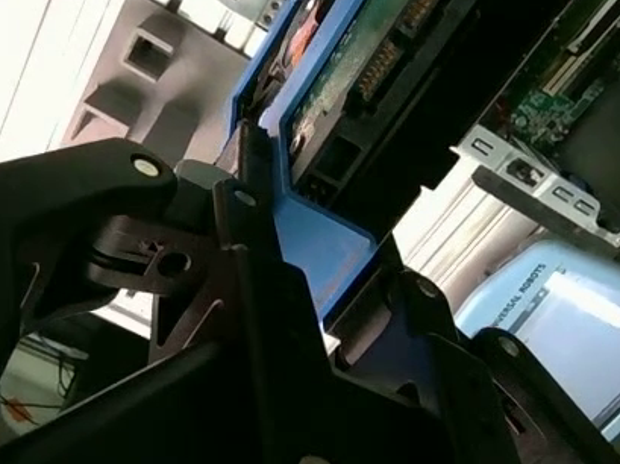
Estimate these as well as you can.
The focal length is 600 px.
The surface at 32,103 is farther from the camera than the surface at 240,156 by 32.8 cm.
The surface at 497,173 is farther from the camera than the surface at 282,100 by 15.6 cm.
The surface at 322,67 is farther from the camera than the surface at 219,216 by 4.6 cm.
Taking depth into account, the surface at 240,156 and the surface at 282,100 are 3.1 cm apart.
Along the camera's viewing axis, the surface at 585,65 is 45.1 cm out.
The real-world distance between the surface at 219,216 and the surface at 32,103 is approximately 42.9 cm.
